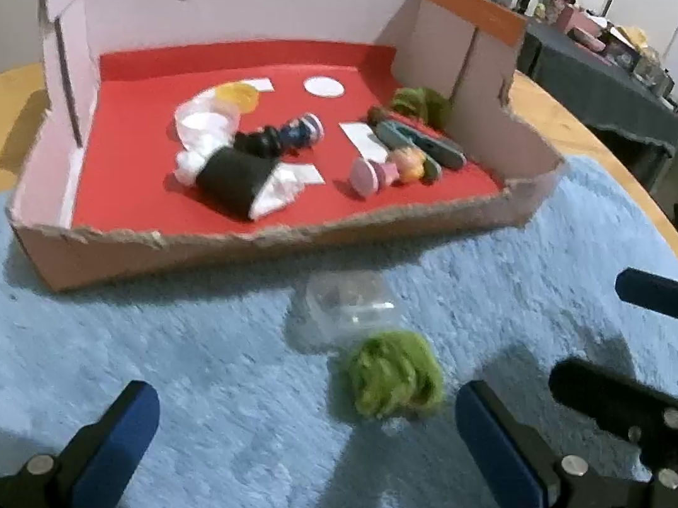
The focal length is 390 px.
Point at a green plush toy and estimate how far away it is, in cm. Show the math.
Position in the image: (394, 373)
Edges: (350, 385), (437, 363)
Size in pixels = sqrt((437 - 350)**2 + (385 - 363)**2) = 90 px
Actual size ~ 3.3 cm
Distance from the camera = focal length * actual size / size in pixels = 390 * 3.3 / 90 = 14.3 cm
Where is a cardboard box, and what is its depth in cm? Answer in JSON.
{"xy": [135, 18], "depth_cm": 21.3}
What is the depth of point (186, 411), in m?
0.128
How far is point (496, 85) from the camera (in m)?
0.225
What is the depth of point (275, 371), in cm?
14.3
